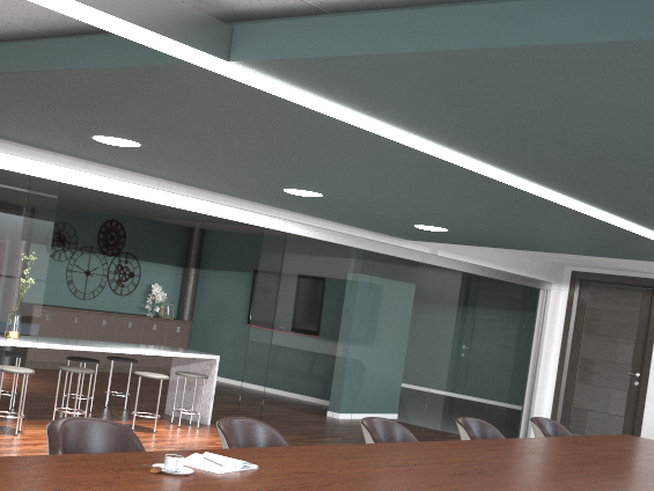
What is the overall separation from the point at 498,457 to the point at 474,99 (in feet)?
8.71

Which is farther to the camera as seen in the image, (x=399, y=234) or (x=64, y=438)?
(x=399, y=234)

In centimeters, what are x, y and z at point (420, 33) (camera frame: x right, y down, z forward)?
(24, -54, 268)

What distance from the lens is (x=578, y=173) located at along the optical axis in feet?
14.1

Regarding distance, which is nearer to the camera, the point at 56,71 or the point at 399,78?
the point at 399,78

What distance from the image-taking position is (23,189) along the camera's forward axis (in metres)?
6.08

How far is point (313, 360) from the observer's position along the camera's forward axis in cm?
856

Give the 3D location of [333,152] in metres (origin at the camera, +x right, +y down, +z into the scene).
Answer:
(0.03, -0.41, 4.60)

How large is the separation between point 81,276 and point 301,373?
6.38m

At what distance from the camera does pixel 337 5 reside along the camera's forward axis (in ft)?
9.57

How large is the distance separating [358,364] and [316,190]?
3187mm

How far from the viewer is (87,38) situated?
11.4 feet

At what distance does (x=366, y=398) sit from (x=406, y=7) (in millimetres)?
6839

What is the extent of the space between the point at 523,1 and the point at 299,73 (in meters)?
0.80

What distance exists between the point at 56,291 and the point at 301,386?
6.21m

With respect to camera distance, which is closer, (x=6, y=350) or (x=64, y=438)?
(x=64, y=438)

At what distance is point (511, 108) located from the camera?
322 centimetres

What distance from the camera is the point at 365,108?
138 inches

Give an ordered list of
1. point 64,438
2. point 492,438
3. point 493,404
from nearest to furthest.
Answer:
point 64,438, point 492,438, point 493,404

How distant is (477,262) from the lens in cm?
1050

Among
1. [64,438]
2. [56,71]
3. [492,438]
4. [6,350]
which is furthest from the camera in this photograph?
[492,438]

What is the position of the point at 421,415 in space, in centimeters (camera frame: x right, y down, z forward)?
(92, 166, 1006)

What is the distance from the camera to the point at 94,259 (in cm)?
1411
